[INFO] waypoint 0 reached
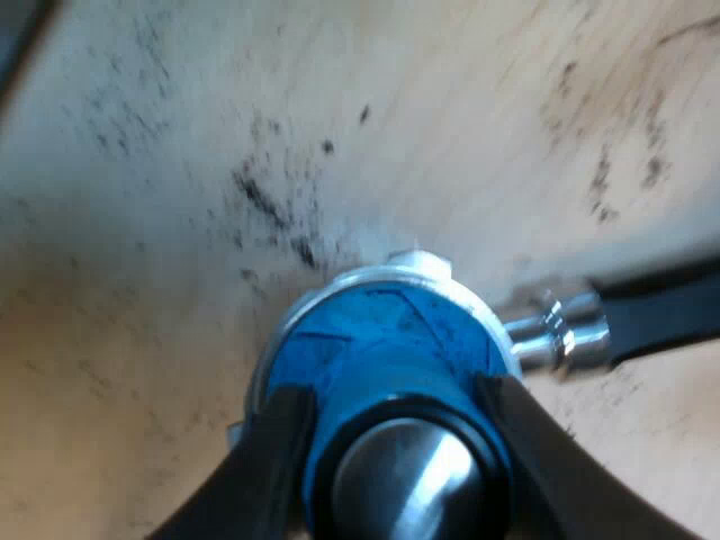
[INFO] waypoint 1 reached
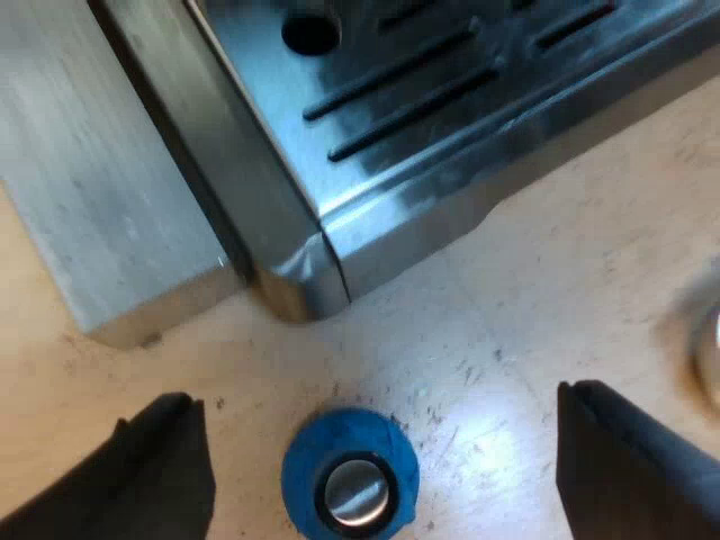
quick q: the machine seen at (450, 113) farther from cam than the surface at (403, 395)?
No.
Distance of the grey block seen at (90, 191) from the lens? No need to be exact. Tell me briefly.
Depth: 220 millimeters.
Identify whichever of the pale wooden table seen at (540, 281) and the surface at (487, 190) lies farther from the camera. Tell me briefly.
My answer is the pale wooden table seen at (540, 281).
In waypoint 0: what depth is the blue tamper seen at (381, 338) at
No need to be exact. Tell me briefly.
That's 128 millimeters.
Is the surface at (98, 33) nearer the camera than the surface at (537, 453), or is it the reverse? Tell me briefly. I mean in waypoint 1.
The surface at (98, 33) is nearer the lens.
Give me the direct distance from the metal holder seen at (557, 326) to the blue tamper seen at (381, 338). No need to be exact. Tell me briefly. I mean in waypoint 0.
Approximately 74 millimeters.
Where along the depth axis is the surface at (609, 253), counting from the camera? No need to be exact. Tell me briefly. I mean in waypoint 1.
I'd say 284 millimeters.
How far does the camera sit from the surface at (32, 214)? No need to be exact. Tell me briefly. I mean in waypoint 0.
About 170 millimeters from the camera.
